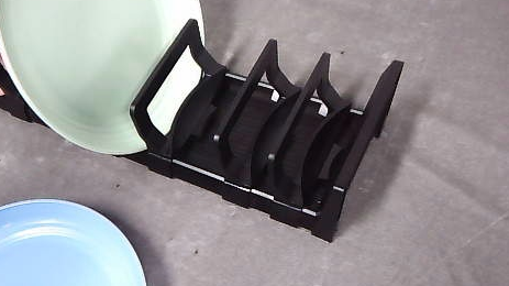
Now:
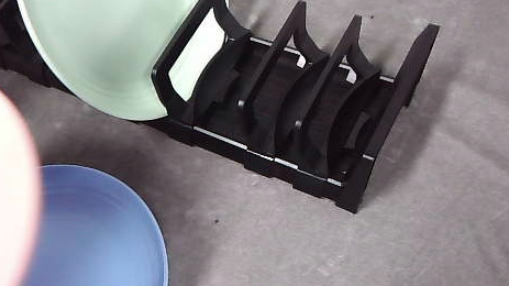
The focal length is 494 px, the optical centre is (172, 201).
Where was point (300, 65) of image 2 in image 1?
[274, 99]
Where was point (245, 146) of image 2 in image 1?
[223, 178]
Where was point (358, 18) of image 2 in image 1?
[327, 54]
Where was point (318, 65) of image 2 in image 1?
[290, 99]
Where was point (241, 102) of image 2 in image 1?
[216, 136]
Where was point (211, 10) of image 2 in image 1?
[188, 47]
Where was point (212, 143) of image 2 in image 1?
[191, 175]
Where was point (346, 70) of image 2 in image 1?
[318, 104]
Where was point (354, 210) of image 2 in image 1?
[329, 239]
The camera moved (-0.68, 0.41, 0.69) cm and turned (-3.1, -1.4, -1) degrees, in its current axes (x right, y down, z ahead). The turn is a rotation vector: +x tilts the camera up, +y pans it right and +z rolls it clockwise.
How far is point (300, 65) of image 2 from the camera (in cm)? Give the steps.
In image 1: (274, 99)
Lens distortion: small
Without the rotation = (274, 99) rotated by (3.1, 1.4, 1) degrees = (290, 72)
Shift in x = 290 - 300 = -10 px
Pixels from centre = 290 - 172 = 118 px
Depth = (focal length * move right - pixels from centre * move ahead) / shift = (494 * (-0.68) - 118 * 0.69) / (-10) = (-335.92 - 81.42) / (-10) = -417.34 / (-10) = 41.7 cm
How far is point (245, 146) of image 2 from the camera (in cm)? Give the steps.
In image 1: (223, 178)
Lens distortion: small
Without the rotation = (223, 178) rotated by (3.1, 1.4, 1) degrees = (236, 152)
Shift in x = 236 - 245 = -9 px, too small to triangulate
Estimated depth ≈ 39.0 cm
